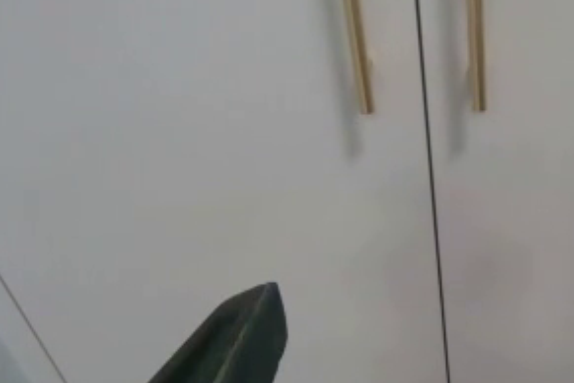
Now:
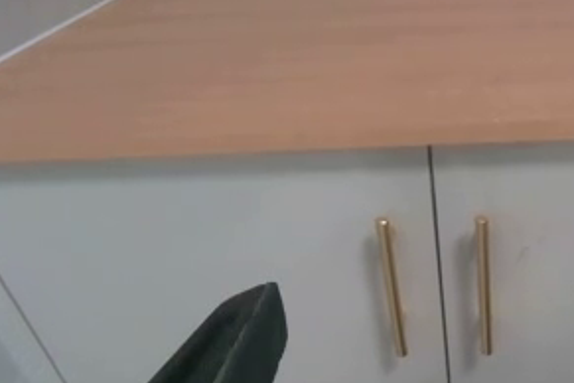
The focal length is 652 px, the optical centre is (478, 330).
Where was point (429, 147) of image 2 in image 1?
out of view
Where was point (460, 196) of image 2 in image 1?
out of view
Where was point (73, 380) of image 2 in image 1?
out of view
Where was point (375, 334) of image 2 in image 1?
[335, 93]
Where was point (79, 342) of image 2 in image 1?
out of view
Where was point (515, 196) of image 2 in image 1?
out of view
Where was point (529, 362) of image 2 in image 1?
[533, 142]
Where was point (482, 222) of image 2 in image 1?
out of view
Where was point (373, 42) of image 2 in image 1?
out of view
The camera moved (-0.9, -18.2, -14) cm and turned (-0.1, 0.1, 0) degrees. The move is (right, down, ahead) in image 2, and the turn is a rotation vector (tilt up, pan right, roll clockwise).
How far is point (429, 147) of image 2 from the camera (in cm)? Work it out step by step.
Same point in image 1: out of view, so can't triangulate
Depth ≈ 49.9 cm
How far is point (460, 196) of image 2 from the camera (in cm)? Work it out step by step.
Same point in image 1: out of view, so can't triangulate
Depth ≈ 52.7 cm
